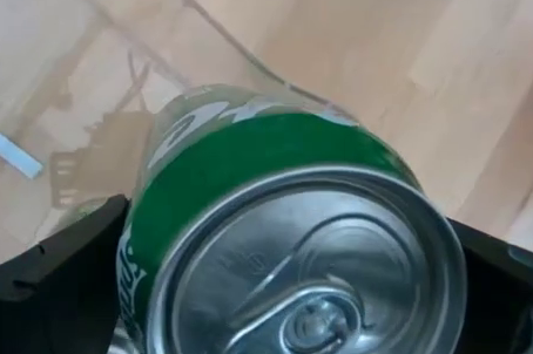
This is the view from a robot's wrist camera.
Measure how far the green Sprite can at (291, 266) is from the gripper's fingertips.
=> 4.1 centimetres
